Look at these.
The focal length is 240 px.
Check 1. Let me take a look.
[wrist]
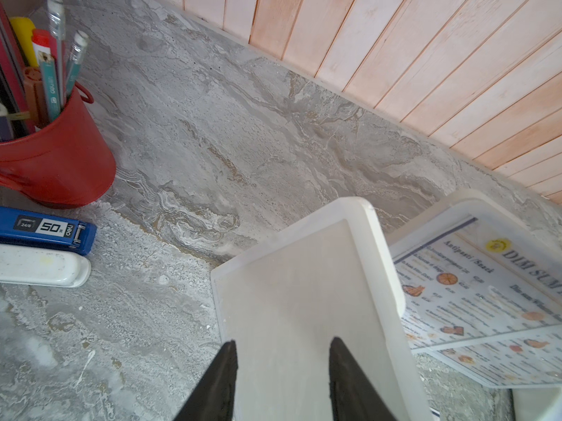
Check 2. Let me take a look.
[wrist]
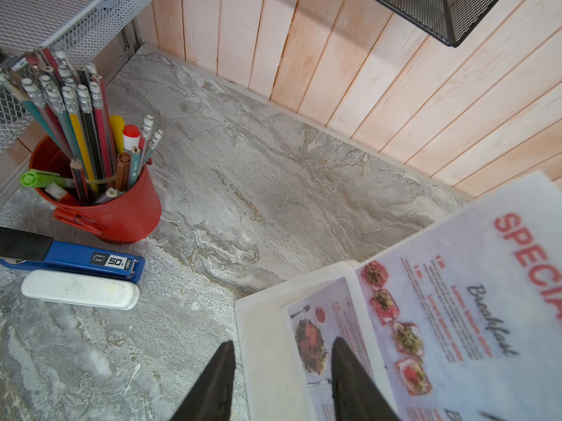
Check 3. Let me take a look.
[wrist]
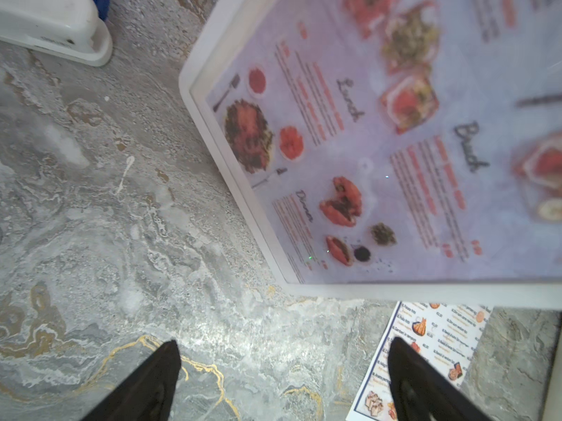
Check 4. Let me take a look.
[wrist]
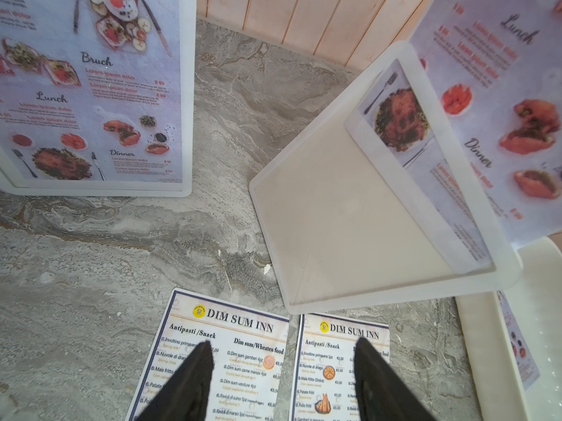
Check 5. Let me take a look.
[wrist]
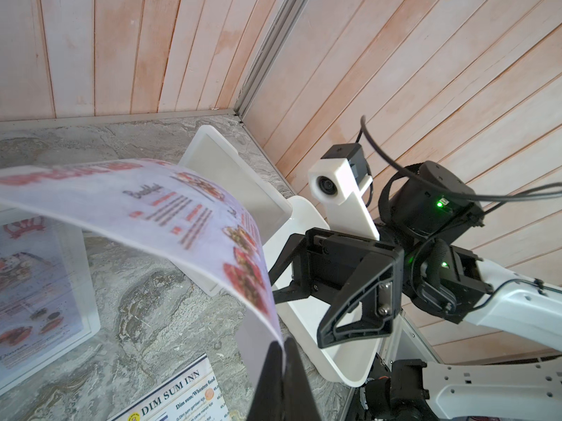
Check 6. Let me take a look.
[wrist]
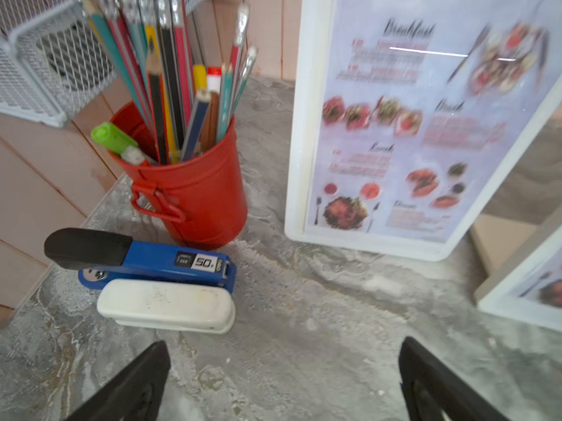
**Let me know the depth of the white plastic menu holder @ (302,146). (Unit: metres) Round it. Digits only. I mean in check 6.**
0.19

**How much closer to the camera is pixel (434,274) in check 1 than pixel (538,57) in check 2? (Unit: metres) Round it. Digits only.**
0.15

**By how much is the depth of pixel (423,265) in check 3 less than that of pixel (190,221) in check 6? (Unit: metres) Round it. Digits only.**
0.10

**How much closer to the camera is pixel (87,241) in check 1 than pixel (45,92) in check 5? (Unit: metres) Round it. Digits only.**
0.15

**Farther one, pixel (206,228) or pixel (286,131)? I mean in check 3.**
pixel (206,228)

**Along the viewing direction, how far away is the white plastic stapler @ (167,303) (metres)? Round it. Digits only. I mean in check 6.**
0.18

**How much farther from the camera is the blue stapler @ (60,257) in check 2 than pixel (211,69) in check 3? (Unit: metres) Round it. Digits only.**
0.12

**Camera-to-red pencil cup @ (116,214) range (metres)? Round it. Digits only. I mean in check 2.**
0.25

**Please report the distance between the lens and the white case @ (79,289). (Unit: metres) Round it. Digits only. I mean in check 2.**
0.26

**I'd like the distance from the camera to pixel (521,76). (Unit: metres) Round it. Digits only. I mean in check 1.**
0.39

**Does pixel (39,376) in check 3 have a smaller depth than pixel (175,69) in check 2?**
yes

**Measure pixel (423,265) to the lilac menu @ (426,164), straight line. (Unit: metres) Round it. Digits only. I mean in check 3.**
0.05

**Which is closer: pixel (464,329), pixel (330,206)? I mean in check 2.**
pixel (464,329)

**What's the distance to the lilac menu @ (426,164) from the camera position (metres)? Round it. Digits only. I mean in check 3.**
0.09

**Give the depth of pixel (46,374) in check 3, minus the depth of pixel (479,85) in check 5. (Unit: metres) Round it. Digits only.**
-0.32

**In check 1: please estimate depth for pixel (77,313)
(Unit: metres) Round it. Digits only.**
0.23

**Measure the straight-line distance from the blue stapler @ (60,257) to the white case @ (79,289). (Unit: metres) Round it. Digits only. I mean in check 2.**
0.04

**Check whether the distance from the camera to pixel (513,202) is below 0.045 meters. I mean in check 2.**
no

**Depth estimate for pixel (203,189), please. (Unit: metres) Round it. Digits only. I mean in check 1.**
0.31

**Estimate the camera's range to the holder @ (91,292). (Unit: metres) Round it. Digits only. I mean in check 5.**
0.25

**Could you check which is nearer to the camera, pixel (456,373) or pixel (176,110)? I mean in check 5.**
pixel (456,373)

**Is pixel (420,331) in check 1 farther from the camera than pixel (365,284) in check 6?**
yes

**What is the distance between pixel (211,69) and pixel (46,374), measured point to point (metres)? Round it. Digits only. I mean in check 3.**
0.22

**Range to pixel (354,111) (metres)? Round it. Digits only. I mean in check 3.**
0.10

